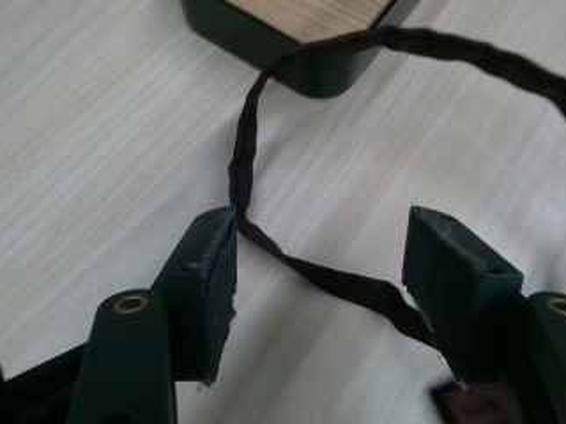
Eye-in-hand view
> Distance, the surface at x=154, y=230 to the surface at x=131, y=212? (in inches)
0.5
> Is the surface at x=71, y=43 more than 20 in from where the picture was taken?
No
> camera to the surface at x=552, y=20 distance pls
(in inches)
7.7
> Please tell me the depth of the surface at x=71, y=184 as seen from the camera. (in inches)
6.4
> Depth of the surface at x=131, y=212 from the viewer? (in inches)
6.2
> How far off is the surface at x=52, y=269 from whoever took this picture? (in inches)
5.9
